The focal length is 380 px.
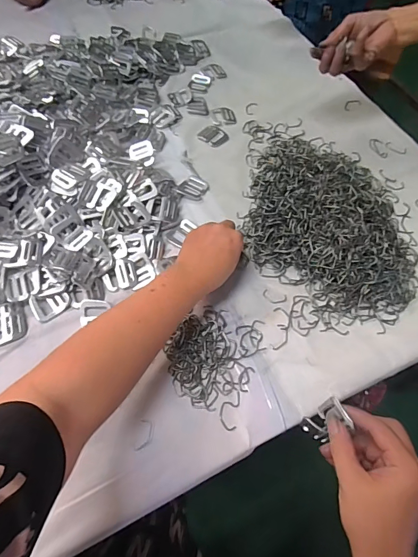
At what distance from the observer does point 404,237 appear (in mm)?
579

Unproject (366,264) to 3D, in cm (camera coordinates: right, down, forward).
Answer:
(21.3, -1.9, 51.8)

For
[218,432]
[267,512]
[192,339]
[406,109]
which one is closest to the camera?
[218,432]

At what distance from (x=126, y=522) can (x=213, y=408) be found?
0.143 m

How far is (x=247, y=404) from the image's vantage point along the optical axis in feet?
1.471

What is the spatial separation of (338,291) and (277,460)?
694 millimetres

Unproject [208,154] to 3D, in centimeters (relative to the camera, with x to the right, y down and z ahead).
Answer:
(-0.1, -21.1, 65.3)

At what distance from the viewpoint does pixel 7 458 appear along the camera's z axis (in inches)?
9.07

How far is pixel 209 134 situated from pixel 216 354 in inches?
15.87

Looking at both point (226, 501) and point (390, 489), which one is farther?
point (226, 501)

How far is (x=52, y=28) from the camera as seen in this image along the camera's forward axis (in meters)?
0.832

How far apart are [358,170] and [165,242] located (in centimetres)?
34.9

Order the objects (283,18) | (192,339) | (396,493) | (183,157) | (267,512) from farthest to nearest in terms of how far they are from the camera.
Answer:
(267,512) > (283,18) > (183,157) > (192,339) > (396,493)

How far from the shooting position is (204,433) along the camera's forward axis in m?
0.431

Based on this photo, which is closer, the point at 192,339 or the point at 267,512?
the point at 192,339

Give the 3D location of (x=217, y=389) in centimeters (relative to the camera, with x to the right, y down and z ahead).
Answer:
(1.0, 13.1, 45.3)

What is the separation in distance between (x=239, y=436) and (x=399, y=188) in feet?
1.558

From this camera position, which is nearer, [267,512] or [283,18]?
[283,18]

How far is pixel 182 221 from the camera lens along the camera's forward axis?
569 millimetres

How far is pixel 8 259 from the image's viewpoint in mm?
487

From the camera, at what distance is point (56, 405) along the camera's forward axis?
300 millimetres

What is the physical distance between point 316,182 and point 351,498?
1.403 ft

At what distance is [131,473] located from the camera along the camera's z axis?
40.6cm
